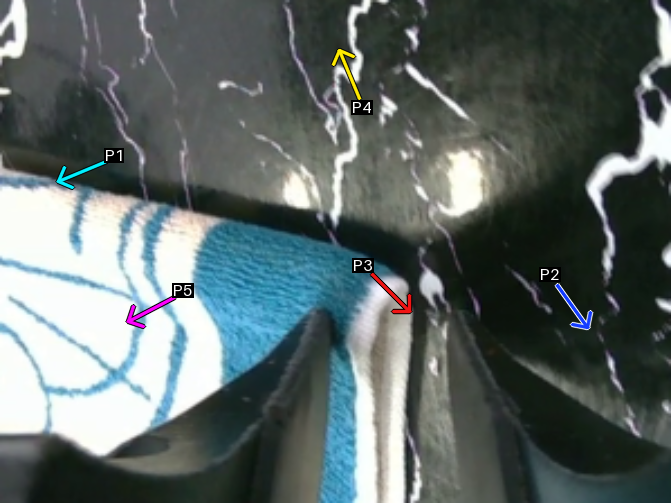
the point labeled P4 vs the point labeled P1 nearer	point labeled P4
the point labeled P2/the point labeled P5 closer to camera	point labeled P2
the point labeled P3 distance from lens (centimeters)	15.6
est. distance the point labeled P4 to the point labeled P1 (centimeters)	10.2
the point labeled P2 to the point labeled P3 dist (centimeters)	4.2
